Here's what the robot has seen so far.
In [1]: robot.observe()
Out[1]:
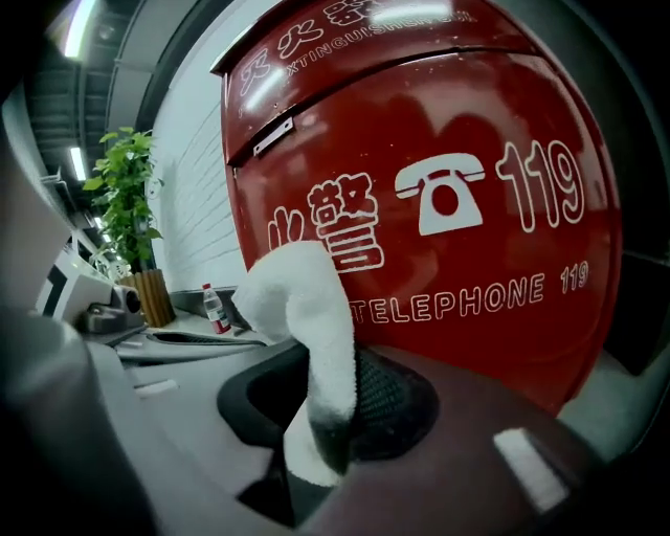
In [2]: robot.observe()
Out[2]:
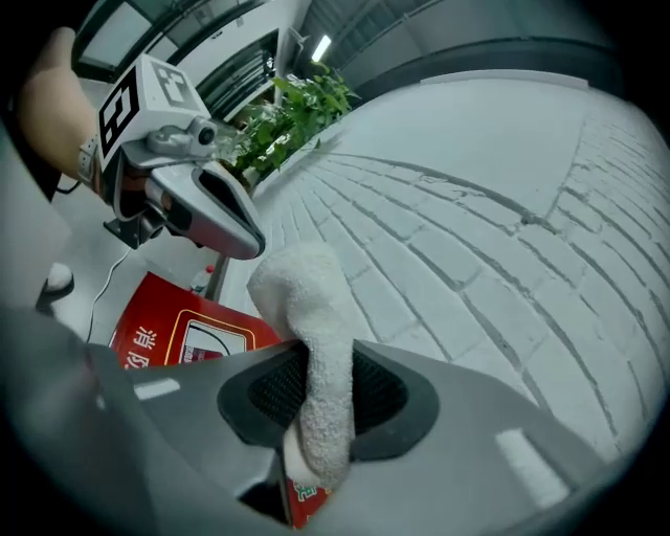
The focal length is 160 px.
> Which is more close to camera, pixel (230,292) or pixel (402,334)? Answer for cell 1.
Pixel (402,334)
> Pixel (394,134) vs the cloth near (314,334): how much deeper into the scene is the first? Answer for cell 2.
Roughly 0.478 metres
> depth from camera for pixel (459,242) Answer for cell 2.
Roughly 0.205 metres
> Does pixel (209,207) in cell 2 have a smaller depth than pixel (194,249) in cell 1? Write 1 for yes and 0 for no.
1
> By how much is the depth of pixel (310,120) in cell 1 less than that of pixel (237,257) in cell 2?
0.029 metres
